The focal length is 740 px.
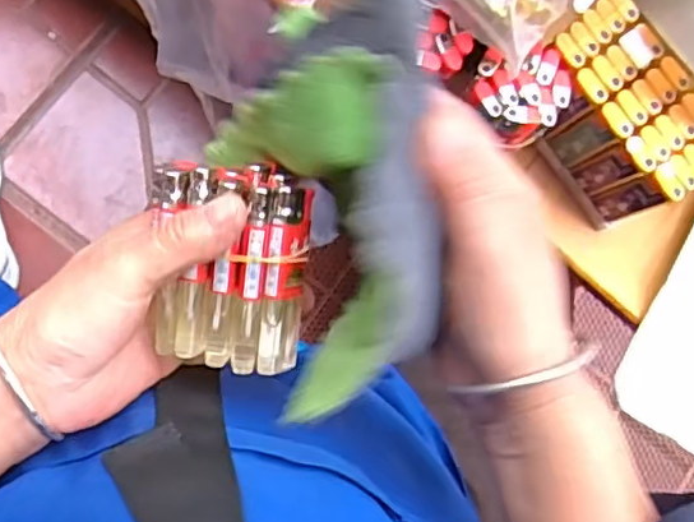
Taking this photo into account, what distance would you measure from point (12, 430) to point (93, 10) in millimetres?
867

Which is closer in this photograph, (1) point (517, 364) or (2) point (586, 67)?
(1) point (517, 364)

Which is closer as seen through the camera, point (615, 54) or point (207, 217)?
point (207, 217)

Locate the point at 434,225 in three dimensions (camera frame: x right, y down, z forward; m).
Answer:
(0.031, -0.012, 0.271)

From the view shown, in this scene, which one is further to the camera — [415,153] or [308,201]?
[308,201]

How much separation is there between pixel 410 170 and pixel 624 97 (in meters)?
0.253

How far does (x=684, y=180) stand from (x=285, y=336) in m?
0.280

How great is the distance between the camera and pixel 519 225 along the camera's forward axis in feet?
0.903

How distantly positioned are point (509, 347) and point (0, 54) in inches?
37.28

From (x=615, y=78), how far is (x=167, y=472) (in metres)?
0.349

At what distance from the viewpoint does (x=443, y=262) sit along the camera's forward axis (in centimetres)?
27.8

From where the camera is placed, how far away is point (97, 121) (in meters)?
0.993

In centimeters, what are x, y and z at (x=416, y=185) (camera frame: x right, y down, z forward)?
(2.4, -2.6, 26.6)

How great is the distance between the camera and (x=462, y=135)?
276 millimetres

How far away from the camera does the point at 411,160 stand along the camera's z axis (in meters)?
0.264

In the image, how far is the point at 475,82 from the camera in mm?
453

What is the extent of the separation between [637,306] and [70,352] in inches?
15.98

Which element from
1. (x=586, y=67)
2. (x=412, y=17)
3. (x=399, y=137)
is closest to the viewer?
(x=399, y=137)

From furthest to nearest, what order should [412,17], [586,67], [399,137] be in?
[586,67], [412,17], [399,137]

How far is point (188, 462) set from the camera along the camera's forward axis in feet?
0.936

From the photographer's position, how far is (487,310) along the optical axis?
0.276 meters

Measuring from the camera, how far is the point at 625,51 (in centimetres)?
46.8

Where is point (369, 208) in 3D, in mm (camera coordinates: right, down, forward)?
(7, -18, 268)
